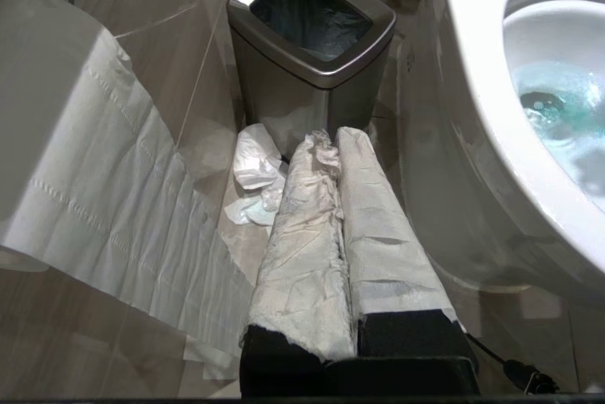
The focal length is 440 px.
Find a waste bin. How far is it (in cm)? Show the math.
Position in the image: (311, 25)
Opposite edges: (237, 67), (390, 38)
Span in pixels = sqrt((390 - 237)**2 + (67 - 38)**2) = 156 px
Real span ~ 24.4 cm
Depth = focal length * real span / span in pixels = 440 * 24.4 / 156 = 68.8 cm
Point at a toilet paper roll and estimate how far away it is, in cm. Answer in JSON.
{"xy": [36, 169], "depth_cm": 15.6}
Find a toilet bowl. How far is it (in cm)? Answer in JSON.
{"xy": [556, 55], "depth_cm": 59.4}
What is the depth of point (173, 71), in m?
0.514
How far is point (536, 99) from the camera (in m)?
0.633
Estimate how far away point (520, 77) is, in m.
0.609
